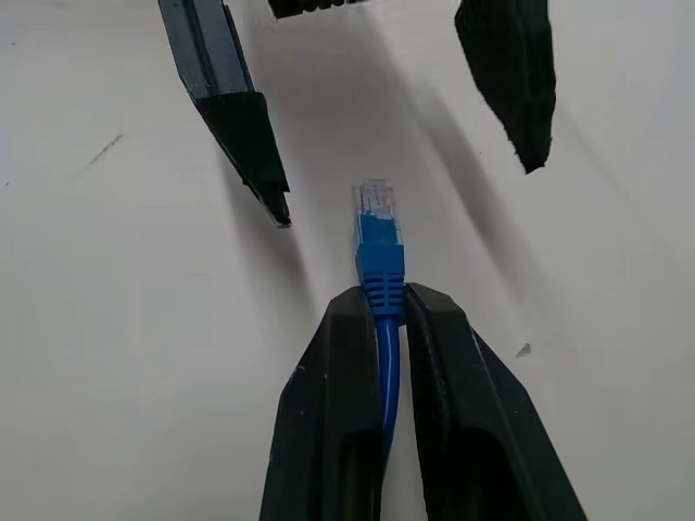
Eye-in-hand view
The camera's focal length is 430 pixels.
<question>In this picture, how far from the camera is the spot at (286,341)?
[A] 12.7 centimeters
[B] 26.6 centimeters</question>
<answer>[A] 12.7 centimeters</answer>
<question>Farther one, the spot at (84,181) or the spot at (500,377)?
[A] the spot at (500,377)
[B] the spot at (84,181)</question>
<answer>[B] the spot at (84,181)</answer>
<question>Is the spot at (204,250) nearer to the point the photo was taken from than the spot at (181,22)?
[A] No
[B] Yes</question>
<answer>[A] No</answer>
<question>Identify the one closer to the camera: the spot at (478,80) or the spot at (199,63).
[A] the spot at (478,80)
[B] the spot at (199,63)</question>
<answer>[B] the spot at (199,63)</answer>
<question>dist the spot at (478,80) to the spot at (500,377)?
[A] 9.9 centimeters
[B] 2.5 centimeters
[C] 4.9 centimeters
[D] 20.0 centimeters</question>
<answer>[A] 9.9 centimeters</answer>
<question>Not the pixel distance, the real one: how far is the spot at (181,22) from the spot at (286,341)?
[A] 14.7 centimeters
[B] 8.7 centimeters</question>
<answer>[B] 8.7 centimeters</answer>
